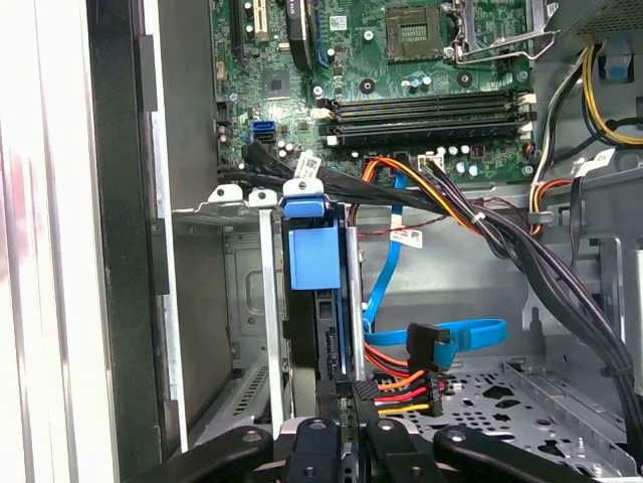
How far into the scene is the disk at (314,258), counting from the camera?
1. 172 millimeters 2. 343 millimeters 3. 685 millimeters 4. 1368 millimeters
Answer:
1
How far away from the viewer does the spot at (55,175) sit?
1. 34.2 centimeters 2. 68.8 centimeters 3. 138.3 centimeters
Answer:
1
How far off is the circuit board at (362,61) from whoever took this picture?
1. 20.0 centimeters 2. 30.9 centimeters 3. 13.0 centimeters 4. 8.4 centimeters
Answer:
2
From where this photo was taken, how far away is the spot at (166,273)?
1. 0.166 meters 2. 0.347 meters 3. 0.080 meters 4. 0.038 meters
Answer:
1
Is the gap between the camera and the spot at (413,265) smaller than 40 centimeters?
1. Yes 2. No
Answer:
1
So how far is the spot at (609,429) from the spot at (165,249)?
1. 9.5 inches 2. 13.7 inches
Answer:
1
